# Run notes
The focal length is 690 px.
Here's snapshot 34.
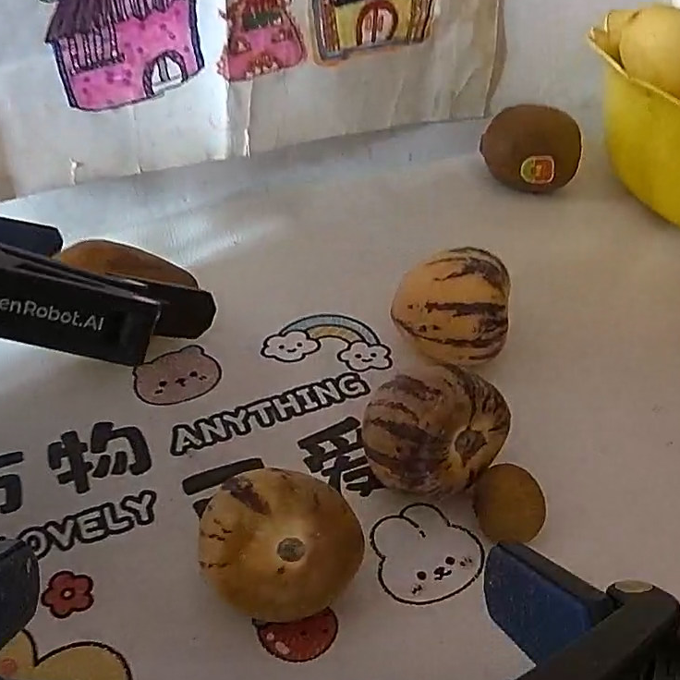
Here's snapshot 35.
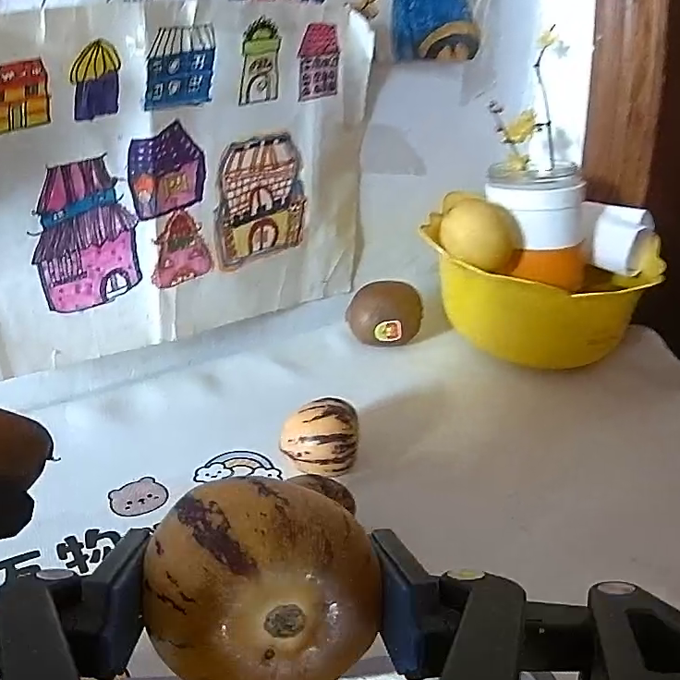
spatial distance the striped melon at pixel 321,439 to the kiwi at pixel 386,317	7.0 inches.
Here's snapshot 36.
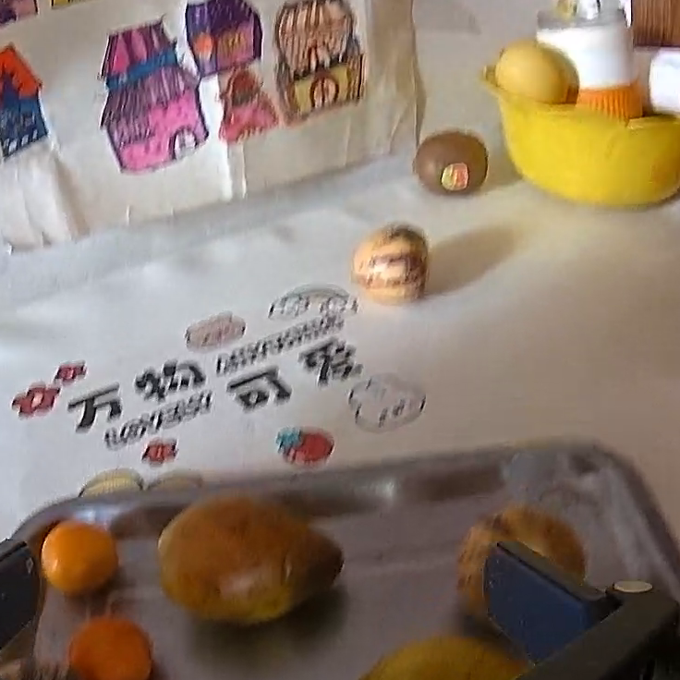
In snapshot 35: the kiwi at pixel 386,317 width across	2.6 inches.
